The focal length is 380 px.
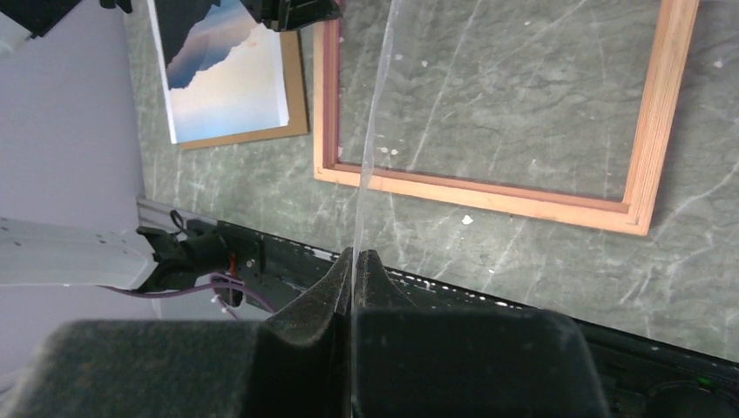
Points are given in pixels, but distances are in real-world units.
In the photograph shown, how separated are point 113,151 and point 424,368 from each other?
34.23 inches

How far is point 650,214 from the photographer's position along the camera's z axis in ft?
0.907

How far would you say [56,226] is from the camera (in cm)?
40.4

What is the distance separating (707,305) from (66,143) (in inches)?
35.48

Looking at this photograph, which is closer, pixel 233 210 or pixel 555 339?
pixel 555 339

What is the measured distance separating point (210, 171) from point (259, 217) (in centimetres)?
13.0

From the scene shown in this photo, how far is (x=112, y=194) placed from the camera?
736mm

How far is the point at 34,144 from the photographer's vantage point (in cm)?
62.5

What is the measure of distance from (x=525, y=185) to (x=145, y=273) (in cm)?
47.0

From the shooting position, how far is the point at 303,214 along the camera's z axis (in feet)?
1.670

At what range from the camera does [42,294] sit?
66.5cm

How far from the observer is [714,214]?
0.269 metres

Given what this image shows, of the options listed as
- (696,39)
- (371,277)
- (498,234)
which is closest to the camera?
(371,277)

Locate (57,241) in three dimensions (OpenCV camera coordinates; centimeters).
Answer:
(-33.5, 3.6, 39.3)

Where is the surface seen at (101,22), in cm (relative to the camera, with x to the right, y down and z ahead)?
(-49.3, -33.2, 67.1)

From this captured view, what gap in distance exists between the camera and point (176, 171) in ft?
2.221

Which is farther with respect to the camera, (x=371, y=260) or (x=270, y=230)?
(x=270, y=230)
